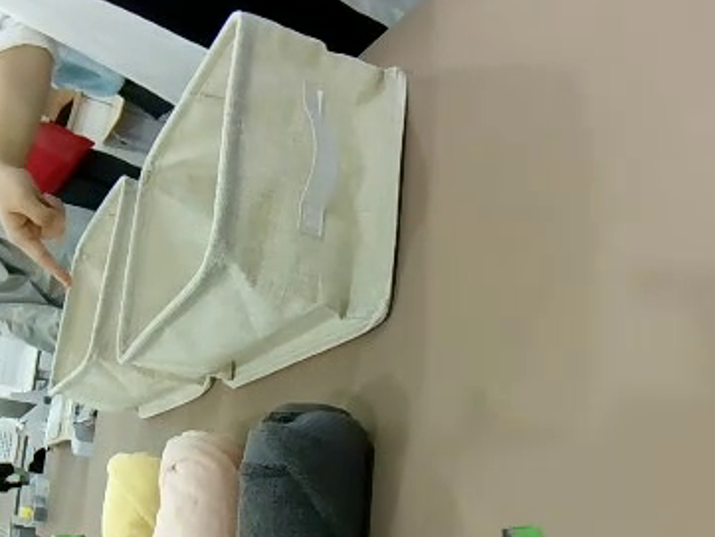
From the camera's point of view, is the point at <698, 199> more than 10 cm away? Yes
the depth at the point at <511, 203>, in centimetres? 41.2 cm
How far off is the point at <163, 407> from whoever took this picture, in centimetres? 85.1 cm
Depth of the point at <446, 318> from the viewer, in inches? 17.0 in
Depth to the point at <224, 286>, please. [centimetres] 45.6 cm
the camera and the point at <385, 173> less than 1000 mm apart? Yes
